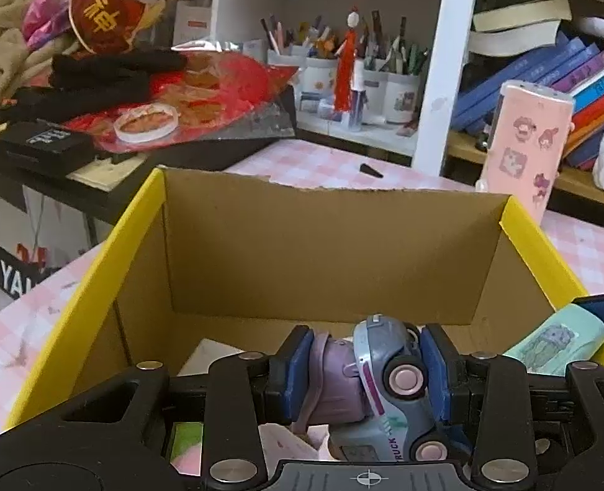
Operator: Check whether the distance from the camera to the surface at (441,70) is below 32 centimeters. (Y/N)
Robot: N
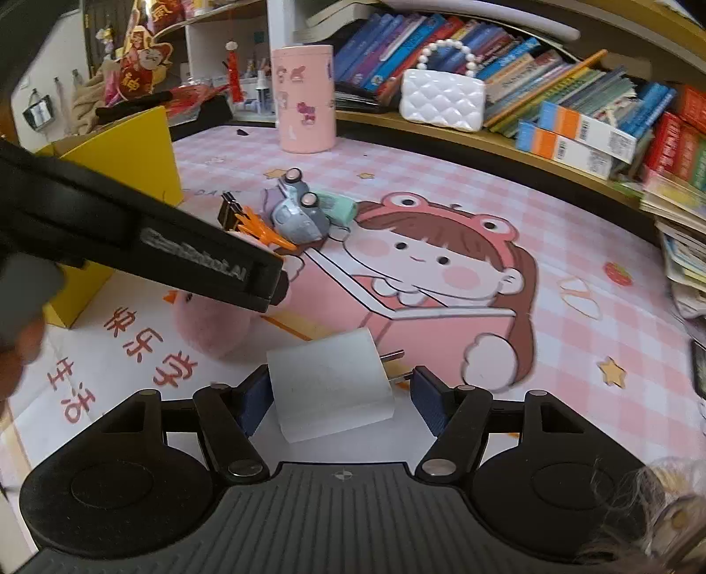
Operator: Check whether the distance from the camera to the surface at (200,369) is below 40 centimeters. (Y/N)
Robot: Y
